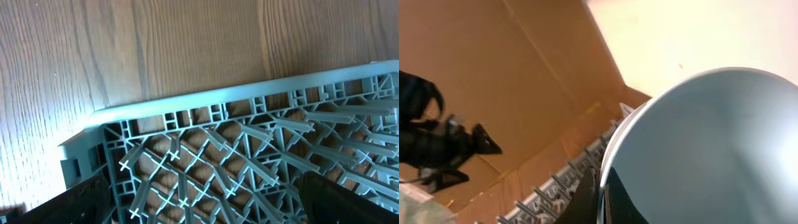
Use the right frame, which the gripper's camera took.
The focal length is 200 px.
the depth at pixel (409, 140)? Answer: Roughly 12 inches.
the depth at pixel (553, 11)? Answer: Roughly 26 inches.
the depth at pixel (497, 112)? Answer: Roughly 27 inches.
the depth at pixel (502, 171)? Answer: Roughly 30 inches.
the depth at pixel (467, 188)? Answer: Roughly 29 inches.
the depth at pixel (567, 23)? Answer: Roughly 27 inches.
